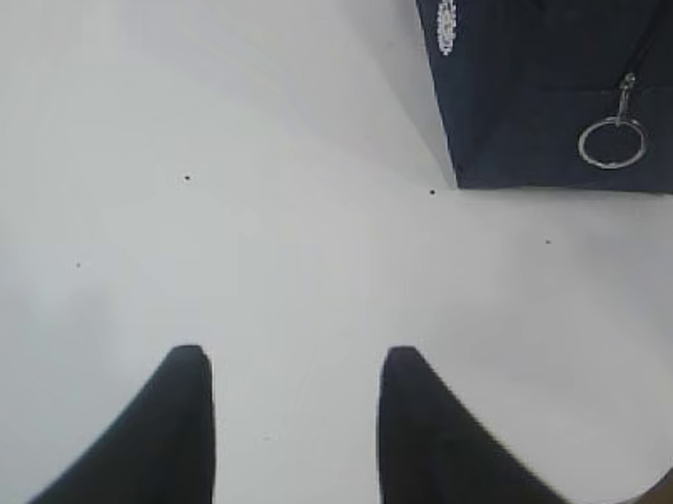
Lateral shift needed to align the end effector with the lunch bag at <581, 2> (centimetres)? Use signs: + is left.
-12.1
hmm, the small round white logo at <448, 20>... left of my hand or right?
right
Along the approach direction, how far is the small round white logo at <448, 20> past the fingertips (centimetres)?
35.0
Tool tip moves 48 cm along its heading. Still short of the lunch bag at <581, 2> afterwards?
No.
